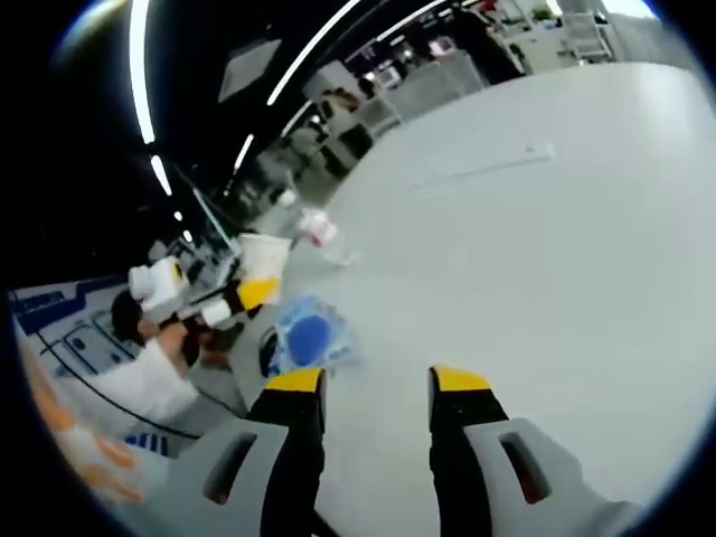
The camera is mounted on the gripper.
- the cup located at (263, 255) depth: 10.1in
- the wipes pack located at (310, 333) depth from viewpoint: 13.3in
- nearer item, the spot at pixel (404, 60) vs the thin strip located at (487, 166): the thin strip located at (487, 166)
- closer to camera (the bottle located at (322, 229) vs the spot at pixel (435, 111)): the bottle located at (322, 229)
- camera-nearest of the spot at pixel (326, 83) and the spot at pixel (246, 196): the spot at pixel (326, 83)
- the spot at pixel (262, 195) camera depth: 150.9in
- viewer distance to the spot at pixel (317, 129): 135.3in
